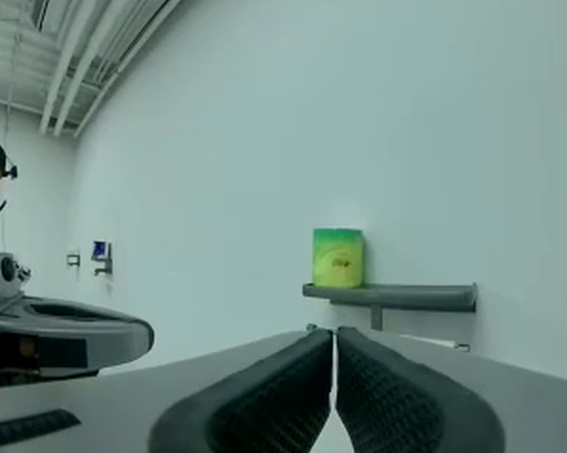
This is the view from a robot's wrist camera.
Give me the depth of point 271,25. 81.4 cm
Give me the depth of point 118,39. 175.7 cm
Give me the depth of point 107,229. 180.1 cm
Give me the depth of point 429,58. 45.9 cm
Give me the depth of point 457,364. 7.0 cm
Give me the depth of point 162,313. 115.2 cm
